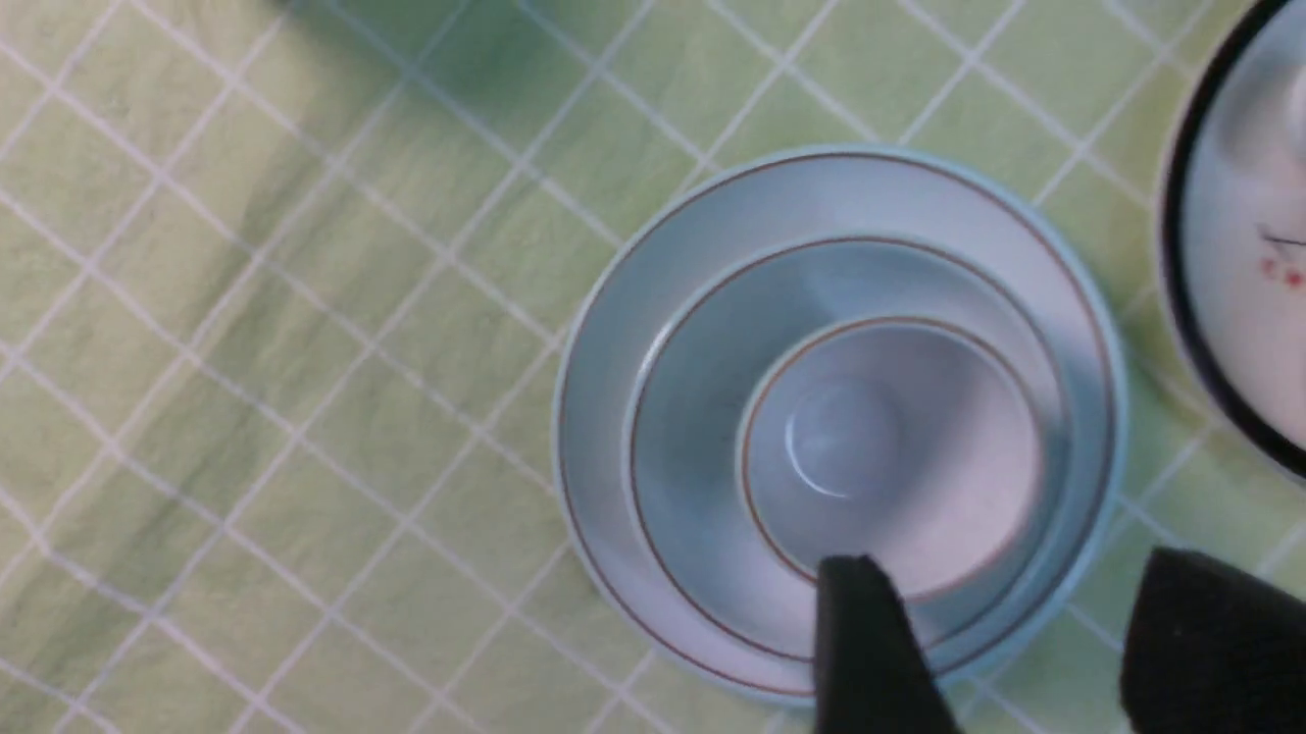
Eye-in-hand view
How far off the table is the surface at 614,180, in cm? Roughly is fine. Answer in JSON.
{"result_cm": 0}

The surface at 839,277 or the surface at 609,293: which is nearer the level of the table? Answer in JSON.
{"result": "surface at 609,293"}

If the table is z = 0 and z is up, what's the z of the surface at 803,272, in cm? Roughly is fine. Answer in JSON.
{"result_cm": 4}

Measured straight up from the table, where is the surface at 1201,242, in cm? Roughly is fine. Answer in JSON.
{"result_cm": 2}

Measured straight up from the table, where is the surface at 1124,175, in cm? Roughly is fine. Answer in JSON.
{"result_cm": 0}

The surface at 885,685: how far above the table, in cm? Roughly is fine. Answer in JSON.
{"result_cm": 23}

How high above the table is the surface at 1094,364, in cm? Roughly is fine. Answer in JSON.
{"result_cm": 2}

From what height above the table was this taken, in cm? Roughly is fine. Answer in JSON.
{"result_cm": 31}

